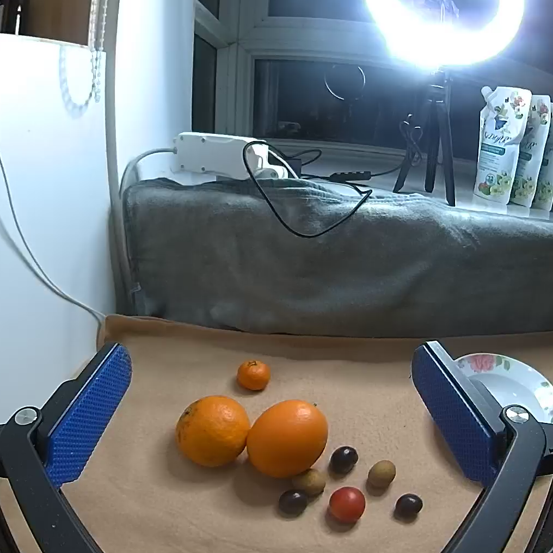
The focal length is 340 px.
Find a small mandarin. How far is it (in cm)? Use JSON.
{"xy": [252, 375], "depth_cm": 35.4}
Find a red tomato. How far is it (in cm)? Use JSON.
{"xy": [346, 504], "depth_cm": 20.5}
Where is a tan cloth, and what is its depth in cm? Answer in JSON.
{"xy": [182, 527], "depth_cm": 19.5}
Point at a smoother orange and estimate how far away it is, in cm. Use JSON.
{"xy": [288, 437], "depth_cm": 23.7}
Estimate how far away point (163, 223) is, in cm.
41.0
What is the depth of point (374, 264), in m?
0.39
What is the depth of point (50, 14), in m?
0.30
